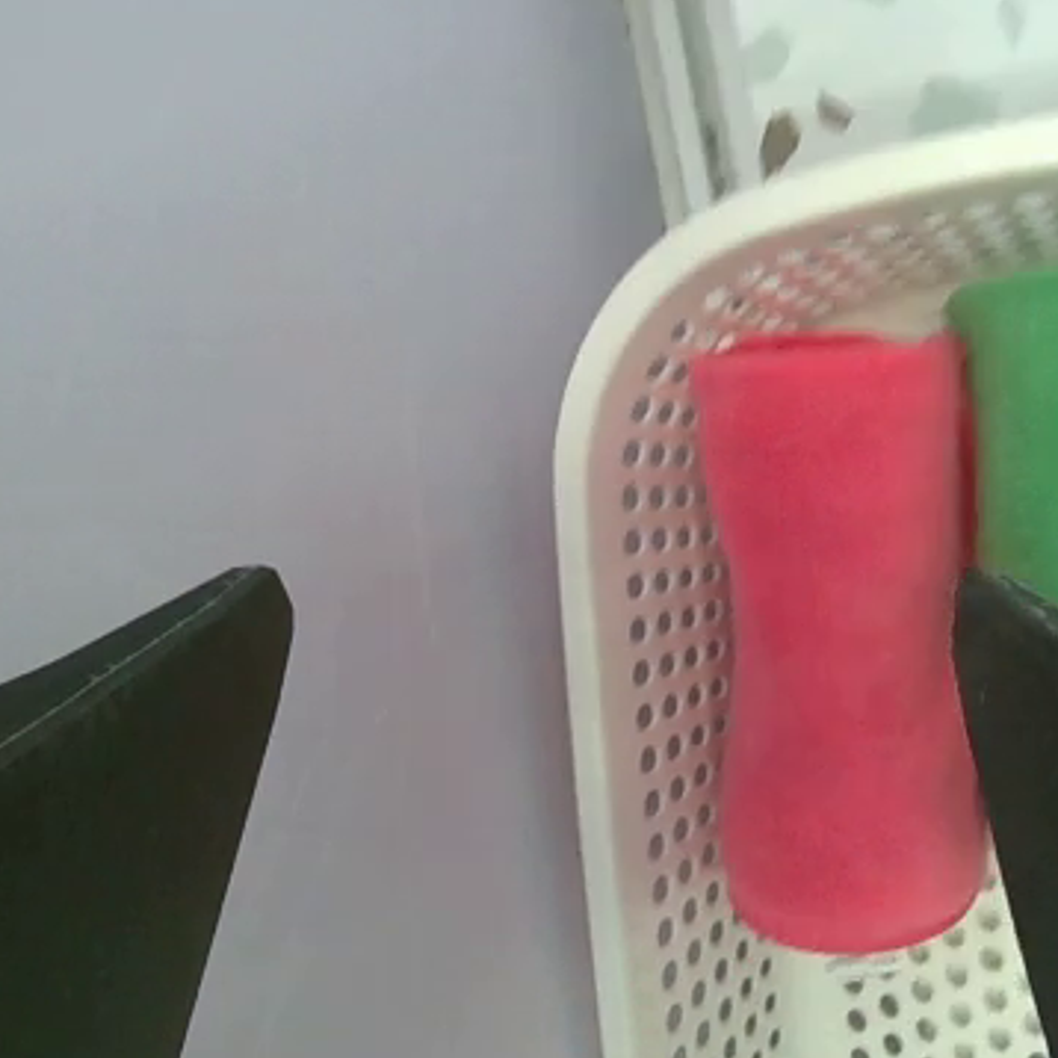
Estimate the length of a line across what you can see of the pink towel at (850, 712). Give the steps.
True span ~ 15.2 cm
Opposite edges: (825, 337), (866, 950)
Apparent span = sqrt((866 - 825)**2 + (950 - 337)**2) = 614 px
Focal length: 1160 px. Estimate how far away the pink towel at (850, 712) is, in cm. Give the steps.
Distance = focal length * true span / apparent span = 1160 * 15.2 / 614 = 28.7 cm
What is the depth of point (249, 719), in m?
0.135
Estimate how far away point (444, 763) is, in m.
0.255
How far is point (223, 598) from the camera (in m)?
0.128
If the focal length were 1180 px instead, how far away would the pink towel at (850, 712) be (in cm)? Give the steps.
Distance = focal length * true span / apparent span = 1180 * 15.2 / 614 = 29.2 cm
